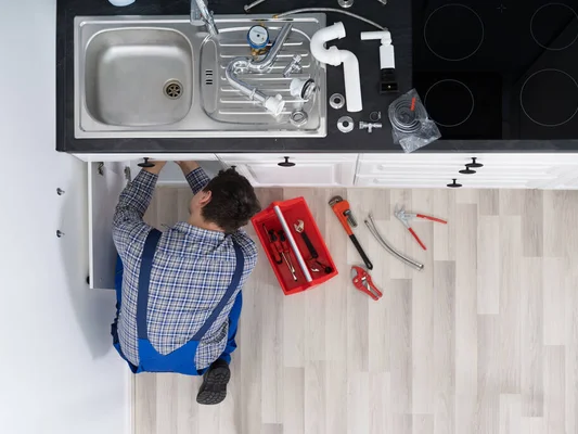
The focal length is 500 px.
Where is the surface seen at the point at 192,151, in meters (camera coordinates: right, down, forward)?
(-0.32, -0.22, 1.66)

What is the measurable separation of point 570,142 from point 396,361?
4.59ft

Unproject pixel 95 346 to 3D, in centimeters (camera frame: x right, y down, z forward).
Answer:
(-81, 55, 212)

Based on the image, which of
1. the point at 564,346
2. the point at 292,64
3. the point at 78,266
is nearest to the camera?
the point at 292,64

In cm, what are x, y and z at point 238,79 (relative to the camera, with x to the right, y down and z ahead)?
(-16, -44, 162)

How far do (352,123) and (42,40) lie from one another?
3.42 ft

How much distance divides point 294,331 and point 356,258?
0.48 metres

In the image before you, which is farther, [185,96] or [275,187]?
[275,187]

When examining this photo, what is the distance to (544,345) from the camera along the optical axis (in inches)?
97.5

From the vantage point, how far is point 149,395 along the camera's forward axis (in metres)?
2.56

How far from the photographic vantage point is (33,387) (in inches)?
64.1

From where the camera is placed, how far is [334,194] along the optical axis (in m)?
2.52

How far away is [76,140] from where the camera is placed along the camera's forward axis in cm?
167

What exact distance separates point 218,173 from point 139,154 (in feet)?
1.06

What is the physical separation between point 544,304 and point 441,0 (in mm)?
1587

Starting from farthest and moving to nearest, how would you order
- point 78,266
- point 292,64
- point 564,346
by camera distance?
point 564,346 → point 78,266 → point 292,64

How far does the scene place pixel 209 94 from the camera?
1704 millimetres

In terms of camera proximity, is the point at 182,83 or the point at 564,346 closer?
the point at 182,83

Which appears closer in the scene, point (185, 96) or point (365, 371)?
point (185, 96)

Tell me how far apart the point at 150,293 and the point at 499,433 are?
74.9 inches

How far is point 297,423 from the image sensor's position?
2.53m

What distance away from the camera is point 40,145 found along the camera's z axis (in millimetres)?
1653

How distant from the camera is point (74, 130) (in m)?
1.66
